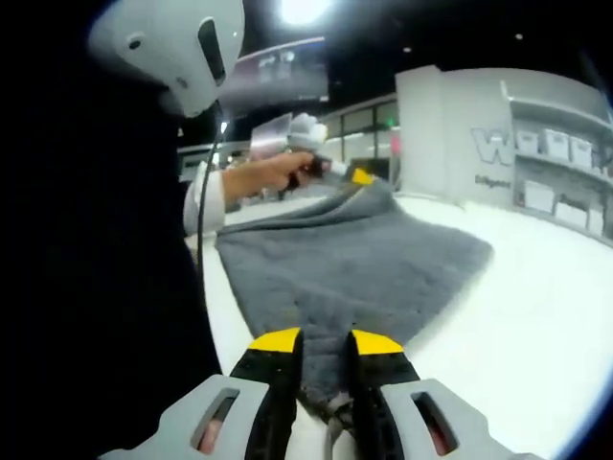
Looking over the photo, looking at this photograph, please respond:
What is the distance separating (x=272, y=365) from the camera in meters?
0.07

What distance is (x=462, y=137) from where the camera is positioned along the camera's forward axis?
215.7 cm

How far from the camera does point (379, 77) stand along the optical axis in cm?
278.7

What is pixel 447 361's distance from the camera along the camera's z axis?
9.4 cm

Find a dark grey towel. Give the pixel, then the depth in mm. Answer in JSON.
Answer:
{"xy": [354, 264], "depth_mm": 222}

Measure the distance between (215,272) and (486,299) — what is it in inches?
12.16

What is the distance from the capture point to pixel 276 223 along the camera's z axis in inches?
13.42

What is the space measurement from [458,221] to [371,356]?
0.53 meters

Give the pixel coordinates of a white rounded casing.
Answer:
[177,43]

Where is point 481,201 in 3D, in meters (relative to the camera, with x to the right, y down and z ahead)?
(2.319, -0.529, 2.187)

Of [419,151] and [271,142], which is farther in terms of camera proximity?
[419,151]

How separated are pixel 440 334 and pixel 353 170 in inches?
13.16

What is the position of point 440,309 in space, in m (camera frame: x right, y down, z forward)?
(0.100, 0.058, 0.139)

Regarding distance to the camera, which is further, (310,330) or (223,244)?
(223,244)

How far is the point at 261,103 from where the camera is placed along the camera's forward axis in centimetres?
74.7

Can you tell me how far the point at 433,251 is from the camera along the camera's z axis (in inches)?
9.65

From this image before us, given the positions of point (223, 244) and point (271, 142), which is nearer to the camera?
point (223, 244)

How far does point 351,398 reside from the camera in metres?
0.08

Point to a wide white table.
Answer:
[536,316]

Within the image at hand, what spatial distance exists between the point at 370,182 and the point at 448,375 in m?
0.37
